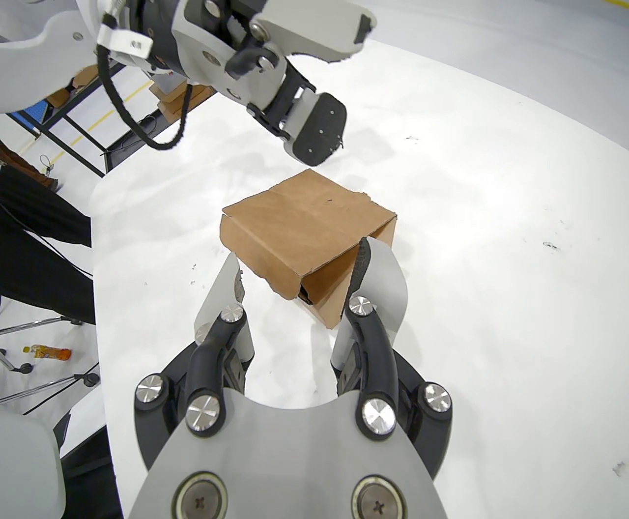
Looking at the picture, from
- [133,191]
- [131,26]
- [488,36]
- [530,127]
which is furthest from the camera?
[488,36]

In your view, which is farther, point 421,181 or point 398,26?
point 398,26

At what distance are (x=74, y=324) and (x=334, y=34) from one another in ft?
5.87

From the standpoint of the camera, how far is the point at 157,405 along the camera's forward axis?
0.07 metres

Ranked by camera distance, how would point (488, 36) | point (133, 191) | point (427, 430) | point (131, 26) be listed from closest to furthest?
1. point (427, 430)
2. point (131, 26)
3. point (133, 191)
4. point (488, 36)

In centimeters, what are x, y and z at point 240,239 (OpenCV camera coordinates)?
(-3.2, -1.0, 13.2)

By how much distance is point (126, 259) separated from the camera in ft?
1.11

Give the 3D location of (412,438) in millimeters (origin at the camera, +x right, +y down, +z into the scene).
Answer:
(31, 49, 62)

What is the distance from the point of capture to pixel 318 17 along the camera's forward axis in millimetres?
90

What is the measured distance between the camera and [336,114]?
195 mm

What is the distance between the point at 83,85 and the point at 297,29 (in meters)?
1.50

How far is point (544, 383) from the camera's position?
14.4 centimetres

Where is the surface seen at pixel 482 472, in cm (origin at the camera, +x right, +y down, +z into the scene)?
(11.9, 13.7, 13.7)

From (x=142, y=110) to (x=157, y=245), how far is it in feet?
8.27

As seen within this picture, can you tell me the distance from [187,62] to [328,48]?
111mm

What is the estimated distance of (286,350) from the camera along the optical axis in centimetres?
21.1

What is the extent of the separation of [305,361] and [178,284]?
0.18 metres

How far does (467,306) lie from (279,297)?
0.16 m

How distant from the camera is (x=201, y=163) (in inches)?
14.88

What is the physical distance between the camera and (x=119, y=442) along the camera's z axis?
0.755ft

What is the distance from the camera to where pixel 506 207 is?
20.0 centimetres

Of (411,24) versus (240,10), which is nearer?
(240,10)

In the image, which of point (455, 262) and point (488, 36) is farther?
point (488, 36)
